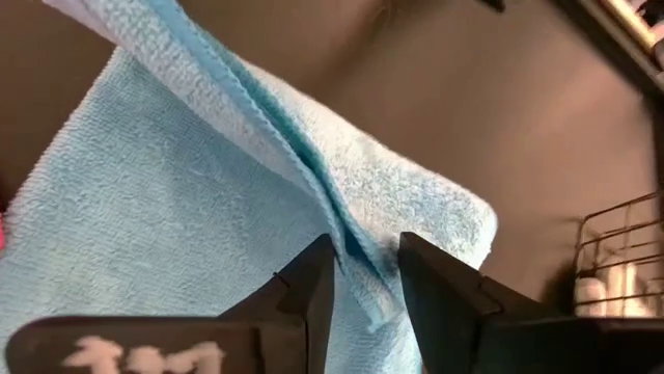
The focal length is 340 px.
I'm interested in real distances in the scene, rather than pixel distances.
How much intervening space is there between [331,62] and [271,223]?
4.49 inches

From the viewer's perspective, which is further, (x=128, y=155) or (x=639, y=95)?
(x=639, y=95)

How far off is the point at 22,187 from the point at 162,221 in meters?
0.049

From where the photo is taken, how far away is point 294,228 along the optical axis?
167 mm

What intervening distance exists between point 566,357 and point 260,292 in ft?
0.163

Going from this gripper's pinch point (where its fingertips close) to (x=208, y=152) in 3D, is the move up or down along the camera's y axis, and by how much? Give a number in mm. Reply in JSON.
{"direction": "up", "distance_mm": 36}

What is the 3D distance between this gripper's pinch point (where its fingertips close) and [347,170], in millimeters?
68

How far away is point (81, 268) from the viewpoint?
13.3 centimetres

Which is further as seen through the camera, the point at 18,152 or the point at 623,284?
the point at 623,284

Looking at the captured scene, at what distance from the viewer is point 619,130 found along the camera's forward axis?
0.407 m

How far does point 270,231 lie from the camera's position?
0.540 feet

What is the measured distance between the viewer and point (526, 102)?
0.319 meters

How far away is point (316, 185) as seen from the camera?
0.386ft

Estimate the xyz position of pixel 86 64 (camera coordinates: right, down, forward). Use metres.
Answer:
(-0.110, -0.055, 0.149)

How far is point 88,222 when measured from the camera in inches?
5.40

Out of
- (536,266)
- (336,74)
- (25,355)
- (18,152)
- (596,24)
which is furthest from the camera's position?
(596,24)

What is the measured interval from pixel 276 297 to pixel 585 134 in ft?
1.375

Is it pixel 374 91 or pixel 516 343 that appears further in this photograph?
pixel 374 91

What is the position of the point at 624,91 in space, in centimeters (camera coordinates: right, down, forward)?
(38.9, -13.0, 44.5)

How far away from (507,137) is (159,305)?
284 mm

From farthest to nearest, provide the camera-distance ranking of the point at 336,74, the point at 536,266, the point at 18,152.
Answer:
the point at 536,266, the point at 336,74, the point at 18,152

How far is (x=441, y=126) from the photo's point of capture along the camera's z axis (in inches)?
9.85

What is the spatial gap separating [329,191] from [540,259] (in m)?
0.226

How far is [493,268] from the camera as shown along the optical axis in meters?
0.235

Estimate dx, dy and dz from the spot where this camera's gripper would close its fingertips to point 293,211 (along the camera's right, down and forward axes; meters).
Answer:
(-0.030, -0.007, 0.059)

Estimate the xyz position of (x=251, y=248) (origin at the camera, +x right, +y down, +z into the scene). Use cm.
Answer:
(-3.9, 2.9, 16.1)

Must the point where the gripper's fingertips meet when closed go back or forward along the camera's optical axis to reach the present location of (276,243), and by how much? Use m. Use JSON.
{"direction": "forward", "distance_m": 0.055}
